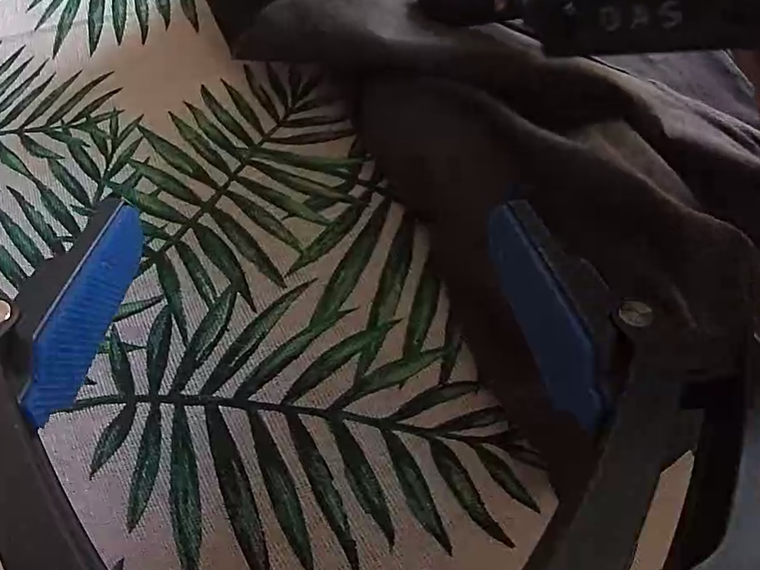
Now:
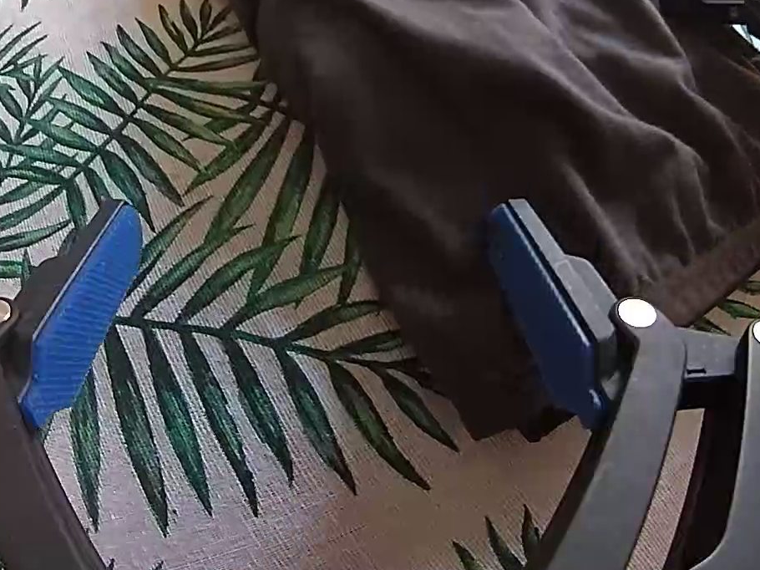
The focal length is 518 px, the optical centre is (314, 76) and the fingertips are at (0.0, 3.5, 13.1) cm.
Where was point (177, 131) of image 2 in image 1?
[275, 208]
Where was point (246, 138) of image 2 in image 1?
[347, 218]
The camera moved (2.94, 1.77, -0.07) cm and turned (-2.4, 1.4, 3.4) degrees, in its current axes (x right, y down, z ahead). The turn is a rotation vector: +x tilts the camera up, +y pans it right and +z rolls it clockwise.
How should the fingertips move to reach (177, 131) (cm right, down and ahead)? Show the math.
Same point in image 1: (275, 208)
Lens distortion: small
Corrected for the turn = (275, 208) rotated by (2.4, -1.4, -3.4) degrees = (270, 188)
Shift in x = 270 - 177 = 93 px
Pixels from centre = 270 - 314 = -44 px
Depth = (focal length * move right - pixels from centre * move ahead) / shift = (518 * 2.94 - (-44) * (-0.07)) / 93 = (1522.92 - 3.08) / 93 = 1519.84 / 93 = 16.3 cm
Right of the camera = (x - centre x) * depth / focal length = (177 - 314) * 16.3 / 518 = -4.3 cm
Down from the camera = (y - centre y) * depth / focal length = (131 - 76) * 16.3 / 518 = 1.7 cm
From the fingertips = (right, down, depth) - fingertips = (-4.3, 1.7, 16.3) - (0.0, 3.5, 13.1) = (-4.3, -1.8, 3.2) cm
Between the fingers? no
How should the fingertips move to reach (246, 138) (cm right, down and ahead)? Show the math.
Same point in image 1: (347, 218)
Lens distortion: small
Corrected for the turn = (347, 218) rotated by (2.4, -1.4, -3.4) degrees = (342, 193)
Shift in x = 342 - 246 = 96 px
Pixels from centre = 342 - 314 = 28 px
Depth = (focal length * move right - pixels from centre * move ahead) / shift = (518 * 2.94 - 28 * (-0.07)) / 96 = (1522.92 - (-1.96)) / 96 = 1524.88 / 96 = 15.9 cm
Right of the camera = (x - centre x) * depth / focal length = (246 - 314) * 15.9 / 518 = -2.1 cm
Down from the camera = (y - centre y) * depth / focal length = (138 - 76) * 15.9 / 518 = 1.9 cm
From the fingertips = (right, down, depth) - fingertips = (-2.1, 1.9, 15.9) - (0.0, 3.5, 13.1) = (-2.1, -1.6, 2.8) cm
Between the fingers? no
